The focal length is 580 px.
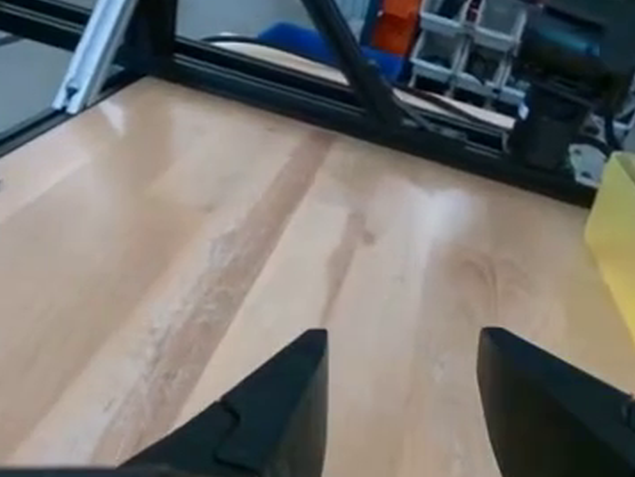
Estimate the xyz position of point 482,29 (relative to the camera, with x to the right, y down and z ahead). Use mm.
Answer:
(577, -726, 1990)

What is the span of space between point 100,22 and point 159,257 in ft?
0.815

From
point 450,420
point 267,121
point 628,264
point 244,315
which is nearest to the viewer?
point 450,420

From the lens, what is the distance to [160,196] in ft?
1.245

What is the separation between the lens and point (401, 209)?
0.429 meters

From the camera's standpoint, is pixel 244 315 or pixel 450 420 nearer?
pixel 450 420

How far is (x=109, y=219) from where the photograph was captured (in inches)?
13.64

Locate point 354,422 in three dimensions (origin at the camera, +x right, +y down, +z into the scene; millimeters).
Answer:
(17, 83, 258)

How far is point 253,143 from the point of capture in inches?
18.42

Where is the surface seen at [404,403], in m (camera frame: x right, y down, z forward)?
(0.042, 0.079, 0.273)

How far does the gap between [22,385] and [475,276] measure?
10.46 inches

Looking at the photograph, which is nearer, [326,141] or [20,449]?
[20,449]

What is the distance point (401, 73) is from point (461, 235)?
1.940m

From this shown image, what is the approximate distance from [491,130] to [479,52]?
1.662m

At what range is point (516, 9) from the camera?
198.9 centimetres

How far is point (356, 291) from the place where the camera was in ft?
1.110

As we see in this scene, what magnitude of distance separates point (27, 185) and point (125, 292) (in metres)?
0.115

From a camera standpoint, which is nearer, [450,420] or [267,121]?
[450,420]

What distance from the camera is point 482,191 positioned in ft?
1.585

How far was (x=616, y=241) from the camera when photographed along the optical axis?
0.404 metres

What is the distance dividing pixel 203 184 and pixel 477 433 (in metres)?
0.243

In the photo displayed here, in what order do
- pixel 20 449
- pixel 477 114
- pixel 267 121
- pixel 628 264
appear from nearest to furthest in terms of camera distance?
pixel 20 449 < pixel 628 264 < pixel 267 121 < pixel 477 114

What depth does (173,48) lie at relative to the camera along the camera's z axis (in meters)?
0.539
